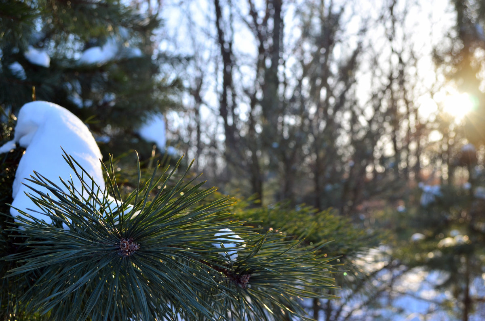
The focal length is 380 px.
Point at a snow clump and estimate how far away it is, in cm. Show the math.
Pixel: (99, 53)
Opposite edges: (78, 62), (117, 47)
Apparent span = sqrt((117 - 78)^2 + (62 - 47)^2) = 42 px
Real span ≈ 17.0 cm
Distance = focal length * real span / apparent span = 380 * 17.0 / 42 = 153.8 cm
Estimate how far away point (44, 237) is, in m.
0.63
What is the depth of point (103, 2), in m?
1.00
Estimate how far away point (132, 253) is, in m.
0.64
